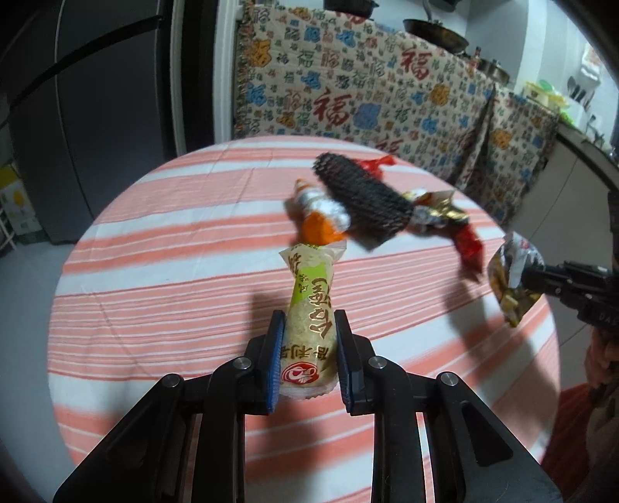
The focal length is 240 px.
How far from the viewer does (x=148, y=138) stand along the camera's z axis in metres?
0.494

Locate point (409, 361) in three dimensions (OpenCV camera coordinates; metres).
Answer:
(0.079, 0.078, 0.158)

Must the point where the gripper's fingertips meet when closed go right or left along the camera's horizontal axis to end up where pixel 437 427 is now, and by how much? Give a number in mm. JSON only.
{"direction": "right", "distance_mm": 43}

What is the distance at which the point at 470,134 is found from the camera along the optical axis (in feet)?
2.325

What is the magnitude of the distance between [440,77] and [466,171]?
41.6 cm

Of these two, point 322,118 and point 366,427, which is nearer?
point 366,427

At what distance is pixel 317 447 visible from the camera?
11.1cm

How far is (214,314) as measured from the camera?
163 mm

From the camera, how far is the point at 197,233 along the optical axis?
0.217 m

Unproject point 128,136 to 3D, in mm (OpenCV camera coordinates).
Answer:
(-497, -344, 463)

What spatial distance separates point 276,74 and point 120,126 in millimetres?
456

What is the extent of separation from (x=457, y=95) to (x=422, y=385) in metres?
0.949

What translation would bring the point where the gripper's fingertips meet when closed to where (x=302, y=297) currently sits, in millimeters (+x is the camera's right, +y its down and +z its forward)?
(-2, -16, -16)

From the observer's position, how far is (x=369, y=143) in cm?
71.9

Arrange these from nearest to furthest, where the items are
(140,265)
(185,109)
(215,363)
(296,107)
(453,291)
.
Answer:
(215,363), (140,265), (453,291), (185,109), (296,107)

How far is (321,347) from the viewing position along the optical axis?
0.097 metres

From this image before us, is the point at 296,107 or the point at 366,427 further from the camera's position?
the point at 296,107

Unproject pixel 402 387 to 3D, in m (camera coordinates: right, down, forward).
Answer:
(0.031, 0.041, 0.064)

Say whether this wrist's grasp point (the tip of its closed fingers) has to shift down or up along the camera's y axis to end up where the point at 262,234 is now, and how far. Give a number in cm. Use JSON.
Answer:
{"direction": "up", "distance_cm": 5.8}

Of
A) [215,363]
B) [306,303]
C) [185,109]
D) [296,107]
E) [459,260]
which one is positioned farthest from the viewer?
[296,107]

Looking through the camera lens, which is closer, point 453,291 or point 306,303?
point 306,303

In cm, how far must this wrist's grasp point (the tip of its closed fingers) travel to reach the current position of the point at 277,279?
7.1

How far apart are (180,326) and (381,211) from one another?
0.644ft

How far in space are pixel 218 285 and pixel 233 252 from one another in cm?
3.8

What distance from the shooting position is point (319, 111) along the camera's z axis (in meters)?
0.608

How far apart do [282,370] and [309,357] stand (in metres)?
0.012

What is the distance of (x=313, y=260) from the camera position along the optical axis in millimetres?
130
